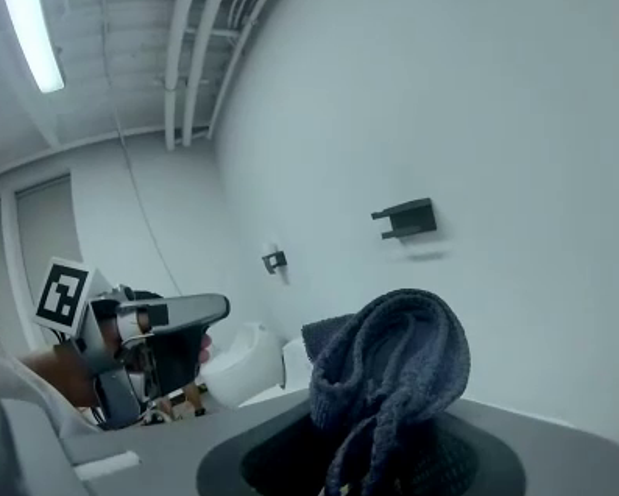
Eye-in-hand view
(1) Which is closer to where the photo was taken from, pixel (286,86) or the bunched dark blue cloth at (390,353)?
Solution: The bunched dark blue cloth at (390,353).
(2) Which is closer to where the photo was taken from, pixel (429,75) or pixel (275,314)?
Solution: Pixel (429,75).
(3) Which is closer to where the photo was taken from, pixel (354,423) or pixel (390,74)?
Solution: Pixel (354,423).
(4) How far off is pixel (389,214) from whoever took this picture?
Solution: Approximately 26.4 in.
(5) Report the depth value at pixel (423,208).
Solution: Approximately 24.6 in.
